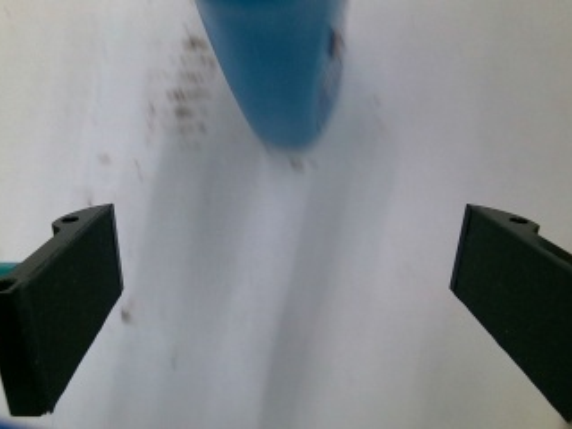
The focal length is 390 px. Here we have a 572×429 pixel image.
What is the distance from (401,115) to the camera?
0.236m

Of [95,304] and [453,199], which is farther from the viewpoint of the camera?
[453,199]

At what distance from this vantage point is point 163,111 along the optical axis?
0.245m

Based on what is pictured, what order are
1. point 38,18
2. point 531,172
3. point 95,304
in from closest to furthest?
point 95,304 < point 531,172 < point 38,18

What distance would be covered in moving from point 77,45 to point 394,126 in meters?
0.218

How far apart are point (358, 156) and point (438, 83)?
0.064 meters

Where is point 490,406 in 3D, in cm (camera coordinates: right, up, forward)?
(10.9, -10.4, 21.8)

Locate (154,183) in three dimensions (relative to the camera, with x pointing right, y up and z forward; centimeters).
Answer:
(-8.4, 2.0, 24.1)

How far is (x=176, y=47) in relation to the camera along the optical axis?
0.249 meters

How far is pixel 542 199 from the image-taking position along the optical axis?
22.6 centimetres

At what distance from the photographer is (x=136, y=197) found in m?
0.241

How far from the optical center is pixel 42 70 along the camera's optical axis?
9.99 inches

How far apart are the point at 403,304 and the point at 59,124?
0.814ft

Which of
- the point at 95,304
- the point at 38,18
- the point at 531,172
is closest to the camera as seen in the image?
the point at 95,304

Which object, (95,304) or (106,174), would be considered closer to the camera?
(95,304)

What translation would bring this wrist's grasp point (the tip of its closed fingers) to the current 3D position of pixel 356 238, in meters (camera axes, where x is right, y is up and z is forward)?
(0.040, -0.008, 0.118)

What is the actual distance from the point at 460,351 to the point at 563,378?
15.8 centimetres

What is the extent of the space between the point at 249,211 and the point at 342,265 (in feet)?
0.209

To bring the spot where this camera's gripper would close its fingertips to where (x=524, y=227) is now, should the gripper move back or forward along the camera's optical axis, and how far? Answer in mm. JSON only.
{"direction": "back", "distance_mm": 20}

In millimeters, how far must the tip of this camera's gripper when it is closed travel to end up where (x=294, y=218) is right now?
121

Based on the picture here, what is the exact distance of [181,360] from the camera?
23.2 cm

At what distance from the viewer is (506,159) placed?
0.752ft

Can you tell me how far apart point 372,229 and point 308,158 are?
57mm

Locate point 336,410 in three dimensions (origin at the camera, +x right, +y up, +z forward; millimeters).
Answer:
(29, -112, 224)

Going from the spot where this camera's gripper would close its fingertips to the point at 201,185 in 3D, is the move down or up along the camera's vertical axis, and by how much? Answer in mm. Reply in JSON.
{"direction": "up", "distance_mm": 25}

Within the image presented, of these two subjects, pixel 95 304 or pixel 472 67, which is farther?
pixel 472 67

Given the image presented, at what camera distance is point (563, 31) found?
0.769 feet
